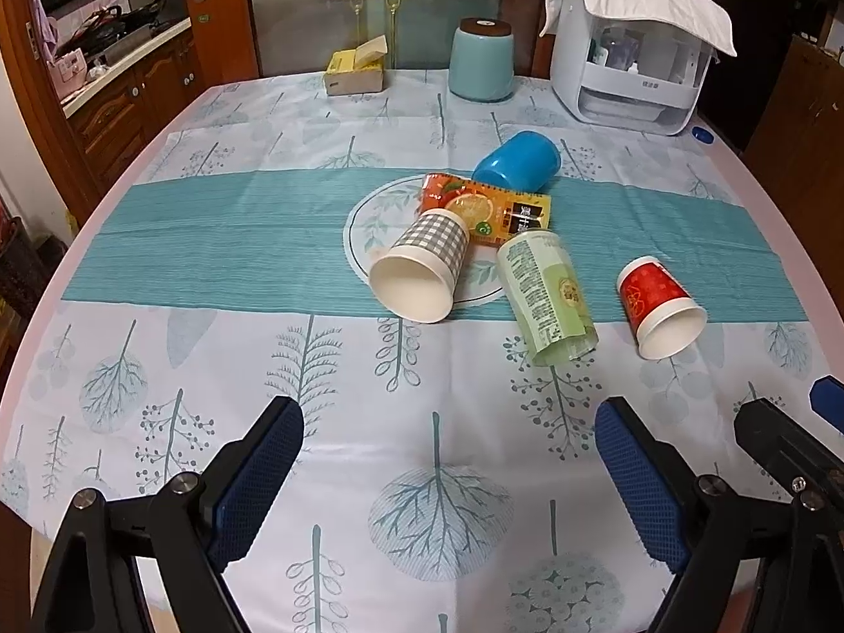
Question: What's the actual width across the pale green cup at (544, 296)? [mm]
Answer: about 59 mm

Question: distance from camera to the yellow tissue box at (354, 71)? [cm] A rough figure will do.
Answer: about 60 cm

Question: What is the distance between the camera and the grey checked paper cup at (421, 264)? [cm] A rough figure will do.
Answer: about 30 cm

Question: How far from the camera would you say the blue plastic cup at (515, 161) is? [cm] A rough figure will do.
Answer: about 42 cm

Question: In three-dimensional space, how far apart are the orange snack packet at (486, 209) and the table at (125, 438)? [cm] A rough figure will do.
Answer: about 40 cm

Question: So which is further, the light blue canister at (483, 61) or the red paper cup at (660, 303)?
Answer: the light blue canister

